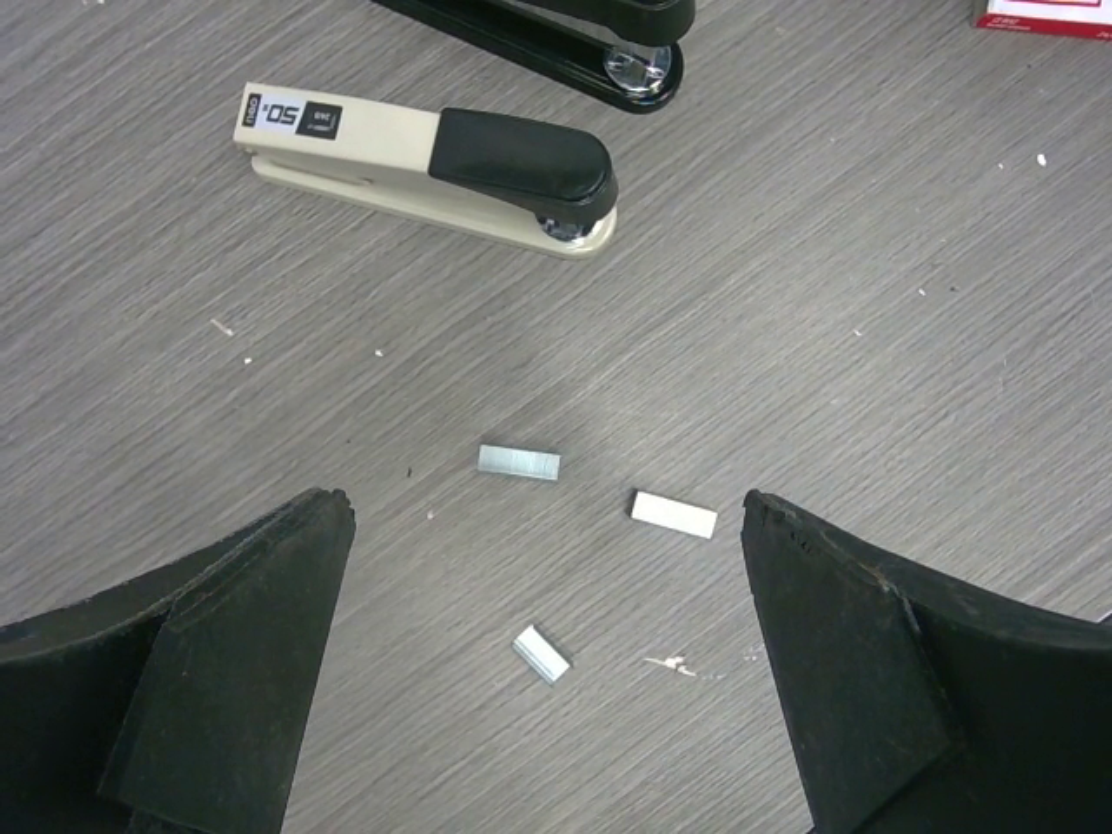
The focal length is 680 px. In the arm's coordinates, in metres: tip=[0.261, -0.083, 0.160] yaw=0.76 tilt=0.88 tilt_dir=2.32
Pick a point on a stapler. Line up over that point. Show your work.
Stapler: pixel (426, 162)
Spot straight below the gripper: (537, 465)
Offset right in the image ≈ -0.040 m
Offset up in the image ≈ 0.110 m
Image right, in the arm's axes = (cos(yaw), sin(yaw)) = (cos(0.76), sin(0.76)) = (0.725, 0.689)
Image up, in the arm's axes = (-sin(yaw), cos(yaw)) = (-0.689, 0.725)
Move = offset right × image right + offset up × image up = -0.040 × (0.725, 0.689) + 0.110 × (-0.689, 0.725) = (-0.105, 0.052) m
New position = tip + move = (0.261, -0.083) + (-0.105, 0.052) = (0.156, -0.031) m
Length of the move = √((-0.105)² + 0.052²) = 0.117 m
Lined up already (within 0.02 m)? 0.117 ≥ 0.02, so no
